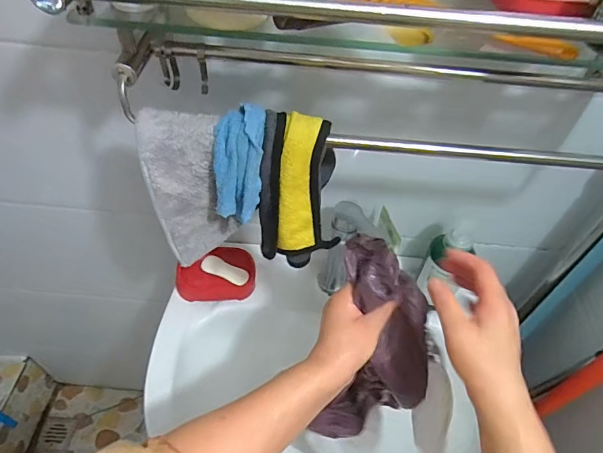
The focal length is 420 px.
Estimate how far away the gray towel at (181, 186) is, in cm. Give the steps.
Opposite edges: (155, 108), (188, 266)
True size ≈ 18.0 cm
Size in the image = √((188 − 155)² + (266 − 108)²) = 161 px
Depth = focal length × true size / size in the image = 420 × 18.0 / 161 = 47.0 cm
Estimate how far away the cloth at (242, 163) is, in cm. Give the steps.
Opposite edges: (247, 103), (239, 222)
True size ≈ 12.3 cm
Size in the image = √((247 − 239)² + (222 − 103)²) = 119 px
Depth = focal length × true size / size in the image = 420 × 12.3 / 119 = 43.4 cm
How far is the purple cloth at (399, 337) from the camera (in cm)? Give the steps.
Opposite edges: (379, 238), (339, 438)
True size ≈ 23.5 cm
Size in the image = √((379 − 339)² + (438 − 238)²) = 204 px
Depth = focal length × true size / size in the image = 420 × 23.5 / 204 = 48.4 cm
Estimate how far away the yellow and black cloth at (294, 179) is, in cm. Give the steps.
Opposite edges: (293, 111), (301, 268)
True size ≈ 16.8 cm
Size in the image = √((301 − 293)² + (268 − 111)²) = 157 px
Depth = focal length × true size / size in the image = 420 × 16.8 / 157 = 44.9 cm
